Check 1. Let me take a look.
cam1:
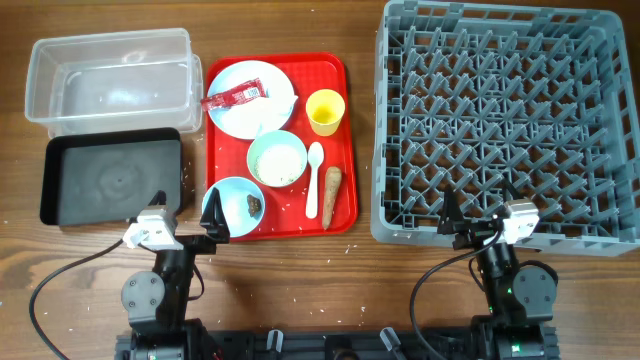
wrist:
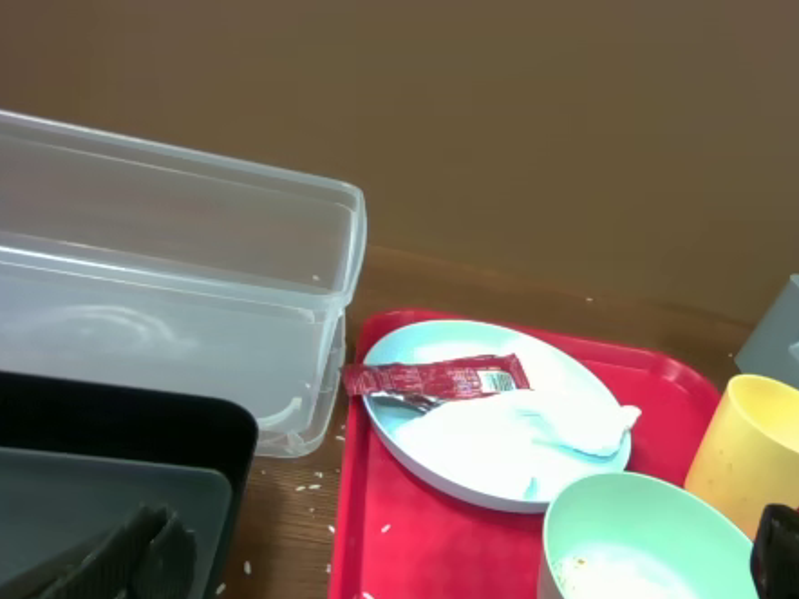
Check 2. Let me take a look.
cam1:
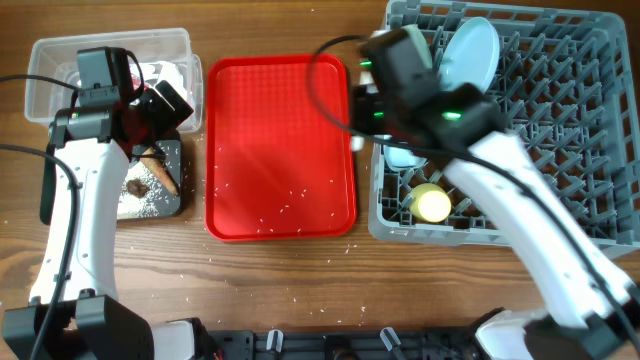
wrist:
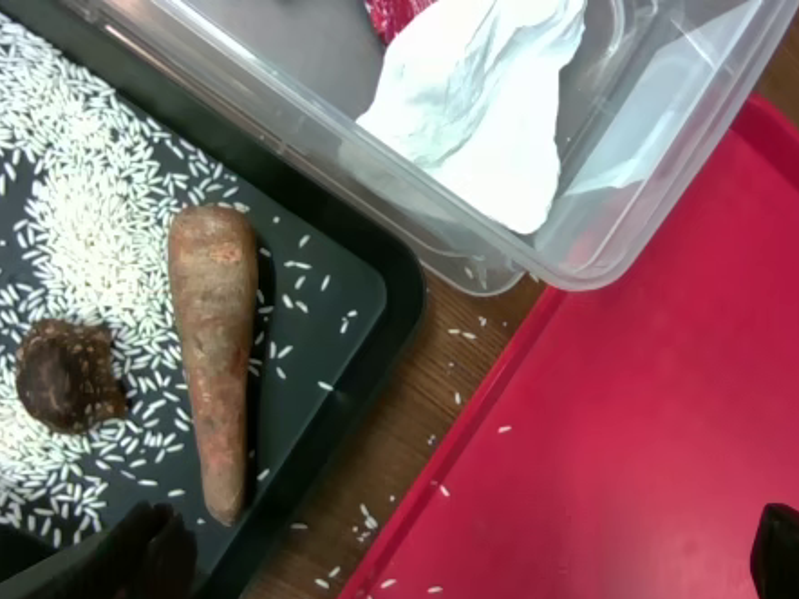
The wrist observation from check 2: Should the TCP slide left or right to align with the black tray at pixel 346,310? Left.
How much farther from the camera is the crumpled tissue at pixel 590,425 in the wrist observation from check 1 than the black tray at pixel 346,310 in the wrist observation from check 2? 141 mm.
